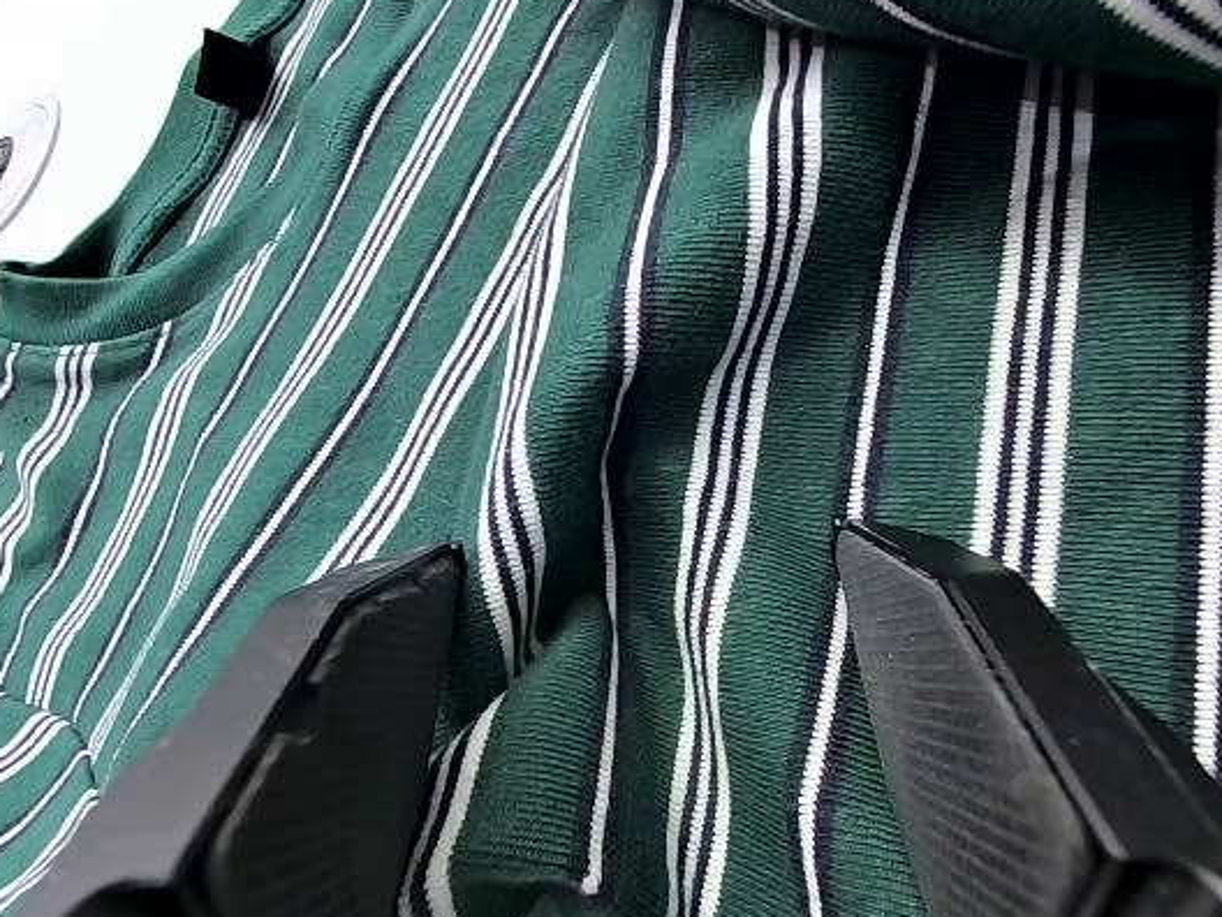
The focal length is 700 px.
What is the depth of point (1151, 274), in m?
0.089
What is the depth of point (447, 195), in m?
0.150
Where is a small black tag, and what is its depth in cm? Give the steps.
Location: (241, 68)
Edge pixels: (222, 106), (242, 41)
Apparent size = √((242 - 222)² + (106 - 41)²) = 68 px
Actual size ≈ 2.2 cm
Depth = focal length · actual size / apparent size = 700 · 2.2 / 68 = 22.6 cm
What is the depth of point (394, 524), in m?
0.125
